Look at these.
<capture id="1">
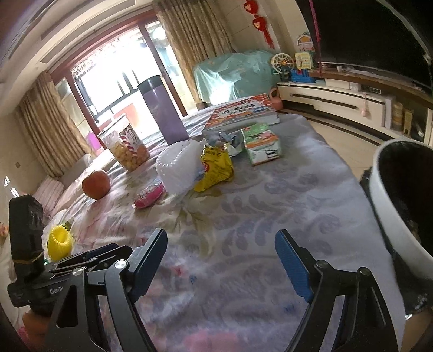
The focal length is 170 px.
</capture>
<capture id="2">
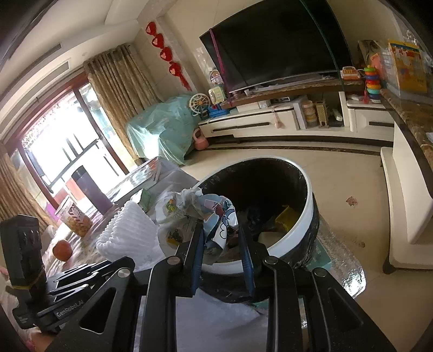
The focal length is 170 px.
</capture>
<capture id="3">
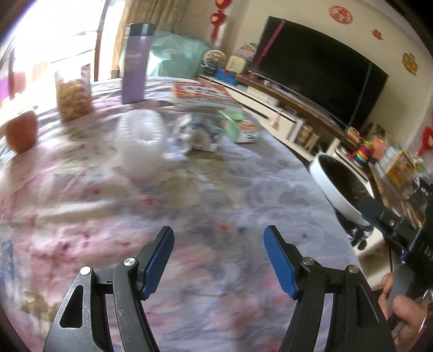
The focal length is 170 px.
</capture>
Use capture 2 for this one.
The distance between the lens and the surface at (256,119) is 127 cm.
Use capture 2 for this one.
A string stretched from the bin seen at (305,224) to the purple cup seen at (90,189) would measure 61 cm.
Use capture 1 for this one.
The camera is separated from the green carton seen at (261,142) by 22 cm.
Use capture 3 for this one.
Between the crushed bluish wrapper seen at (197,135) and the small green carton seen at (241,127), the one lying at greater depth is the small green carton.
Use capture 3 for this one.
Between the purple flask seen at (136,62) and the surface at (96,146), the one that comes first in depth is the surface at (96,146).
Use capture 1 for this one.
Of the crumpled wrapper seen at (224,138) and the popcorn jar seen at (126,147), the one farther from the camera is the popcorn jar.
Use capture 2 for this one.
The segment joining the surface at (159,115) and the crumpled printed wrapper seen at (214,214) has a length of 206 cm.
